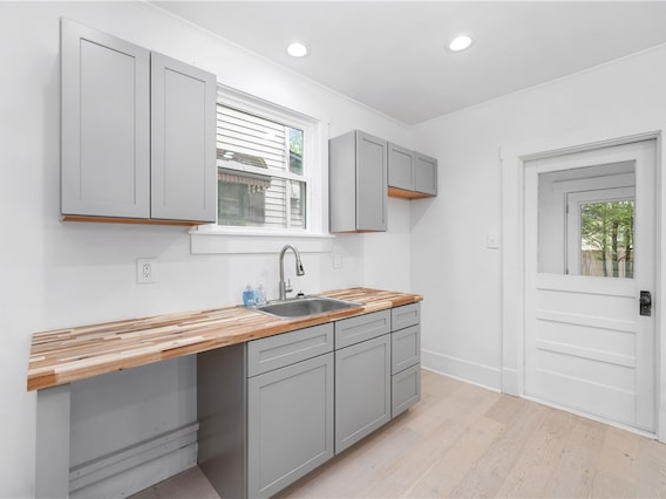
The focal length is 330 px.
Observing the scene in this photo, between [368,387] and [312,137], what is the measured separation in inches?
75.6

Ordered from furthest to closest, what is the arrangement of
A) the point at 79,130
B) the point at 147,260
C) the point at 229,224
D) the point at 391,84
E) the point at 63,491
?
1. the point at 391,84
2. the point at 229,224
3. the point at 147,260
4. the point at 79,130
5. the point at 63,491

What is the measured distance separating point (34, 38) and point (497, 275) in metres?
3.40

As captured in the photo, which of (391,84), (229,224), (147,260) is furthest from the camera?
(391,84)

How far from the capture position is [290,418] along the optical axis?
5.44 feet

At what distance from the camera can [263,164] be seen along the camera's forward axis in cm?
237

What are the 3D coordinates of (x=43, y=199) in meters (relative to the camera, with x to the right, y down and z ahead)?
(-1.33, -0.23, 1.50)

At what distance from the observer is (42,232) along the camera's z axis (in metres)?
1.49

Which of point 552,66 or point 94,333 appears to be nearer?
point 94,333

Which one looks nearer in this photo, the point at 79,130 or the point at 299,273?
the point at 79,130

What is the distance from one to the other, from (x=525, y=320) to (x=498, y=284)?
14.8 inches

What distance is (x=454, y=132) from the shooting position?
322cm

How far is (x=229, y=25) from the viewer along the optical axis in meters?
1.96

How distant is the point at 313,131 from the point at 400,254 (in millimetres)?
1571

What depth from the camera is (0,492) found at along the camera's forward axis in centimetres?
139

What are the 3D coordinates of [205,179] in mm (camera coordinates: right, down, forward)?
(-666, -365, 1705)

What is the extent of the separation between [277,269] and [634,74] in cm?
283

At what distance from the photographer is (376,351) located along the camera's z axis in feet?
7.11

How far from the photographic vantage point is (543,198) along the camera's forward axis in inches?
109

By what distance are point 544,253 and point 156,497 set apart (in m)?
3.17

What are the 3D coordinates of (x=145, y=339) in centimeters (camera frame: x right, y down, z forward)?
(-79, 38, 138)

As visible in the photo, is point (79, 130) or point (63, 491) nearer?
point (63, 491)

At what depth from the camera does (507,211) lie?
2.85m
